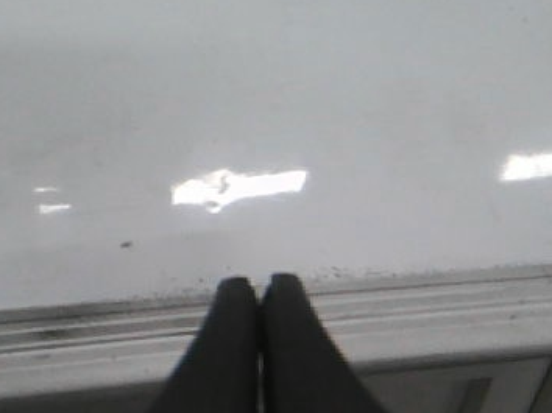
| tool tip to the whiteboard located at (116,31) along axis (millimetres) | 88 |
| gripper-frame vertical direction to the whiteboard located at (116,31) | up |
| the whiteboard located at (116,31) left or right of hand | left |
